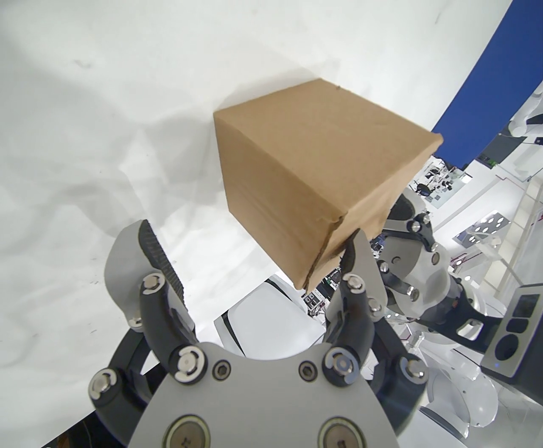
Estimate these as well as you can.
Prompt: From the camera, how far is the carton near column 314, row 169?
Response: Somewhere near 3 in.

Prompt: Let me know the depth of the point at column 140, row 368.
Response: Somewhere near 3 in.

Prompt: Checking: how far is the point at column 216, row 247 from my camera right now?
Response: Roughly 8 in.

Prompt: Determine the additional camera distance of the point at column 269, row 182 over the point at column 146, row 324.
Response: Just about 1 in.

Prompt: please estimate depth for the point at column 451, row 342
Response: I'd say 8 in.

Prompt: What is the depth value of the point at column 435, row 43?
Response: It's about 7 in away.

